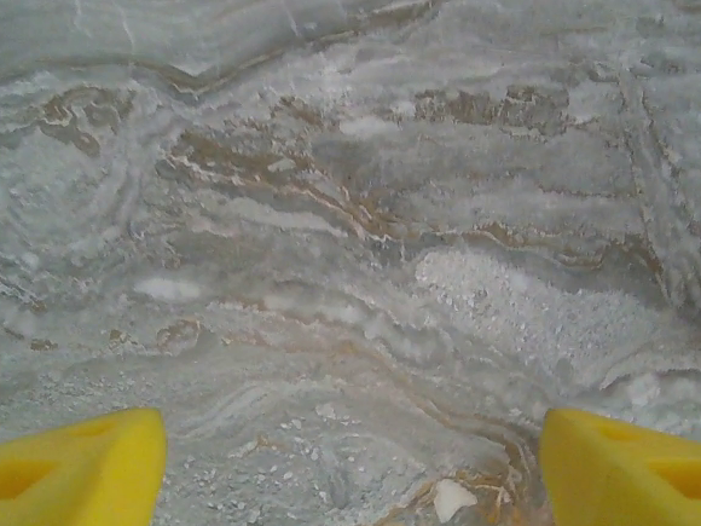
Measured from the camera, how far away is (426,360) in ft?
0.85

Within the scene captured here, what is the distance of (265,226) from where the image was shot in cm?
27.0

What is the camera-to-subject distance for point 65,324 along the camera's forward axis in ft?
0.77

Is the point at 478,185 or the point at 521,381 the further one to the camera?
the point at 478,185

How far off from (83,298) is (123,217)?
4.8 cm

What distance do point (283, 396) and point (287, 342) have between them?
0.03m

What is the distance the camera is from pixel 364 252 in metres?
0.28

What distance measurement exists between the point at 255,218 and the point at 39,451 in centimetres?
20.6

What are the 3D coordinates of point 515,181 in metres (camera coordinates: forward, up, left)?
(0.311, 0.053, -0.108)

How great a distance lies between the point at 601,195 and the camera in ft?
1.05

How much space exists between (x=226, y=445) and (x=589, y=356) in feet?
0.68

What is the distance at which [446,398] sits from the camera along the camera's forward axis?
0.25 meters

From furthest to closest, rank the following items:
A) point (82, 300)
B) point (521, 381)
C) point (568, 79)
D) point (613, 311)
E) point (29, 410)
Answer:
point (568, 79), point (613, 311), point (521, 381), point (82, 300), point (29, 410)

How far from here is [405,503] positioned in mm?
233

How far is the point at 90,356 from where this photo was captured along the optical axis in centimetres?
23.0

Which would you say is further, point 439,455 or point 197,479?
point 439,455

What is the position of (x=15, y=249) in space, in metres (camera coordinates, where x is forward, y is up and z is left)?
(0.241, 0.007, 0.174)

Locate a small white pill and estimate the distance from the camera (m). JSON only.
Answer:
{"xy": [449, 498], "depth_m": 0.237}
